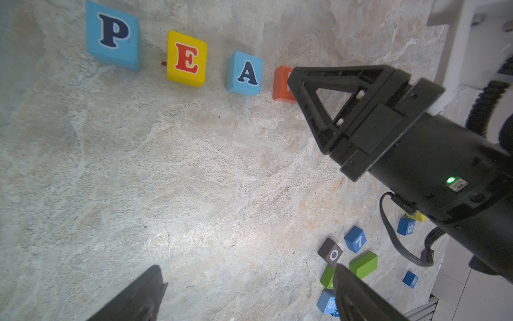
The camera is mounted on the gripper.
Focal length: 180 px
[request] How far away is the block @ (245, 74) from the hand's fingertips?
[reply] 145 millimetres away.
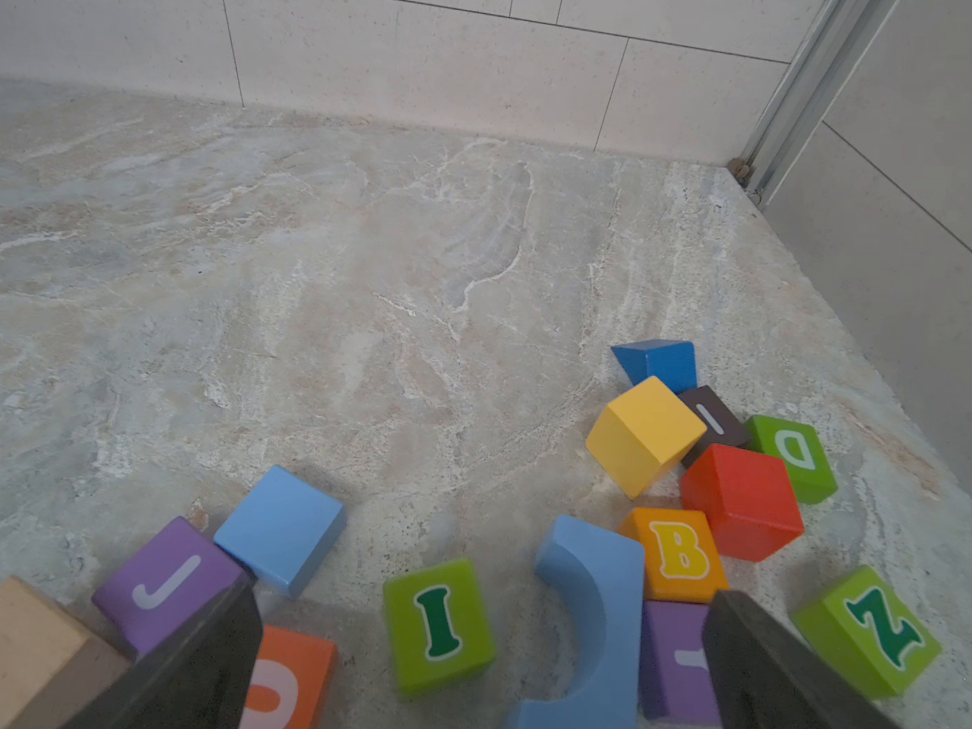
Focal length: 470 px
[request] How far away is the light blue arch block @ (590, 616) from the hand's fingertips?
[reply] 70 millimetres away.
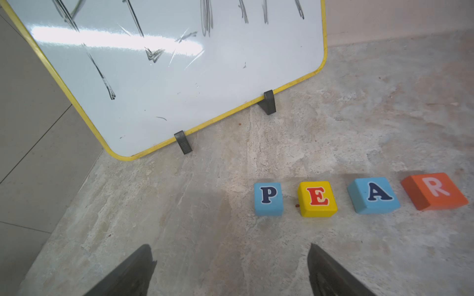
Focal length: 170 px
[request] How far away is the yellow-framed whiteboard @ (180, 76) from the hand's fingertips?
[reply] 194 millimetres away.
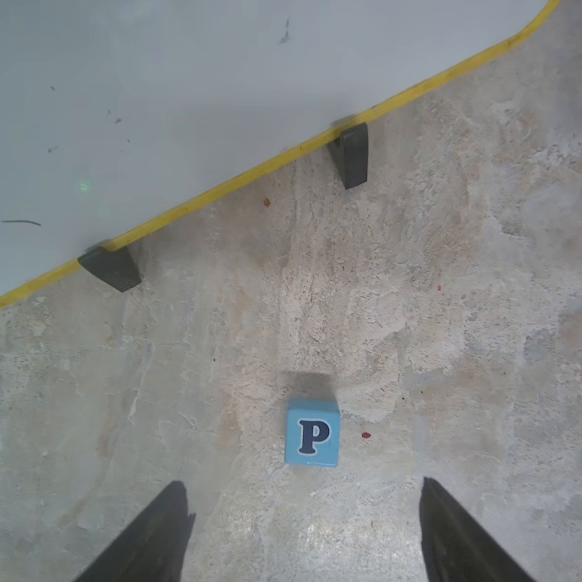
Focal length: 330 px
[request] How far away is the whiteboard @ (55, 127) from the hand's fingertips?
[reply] 144 millimetres away.
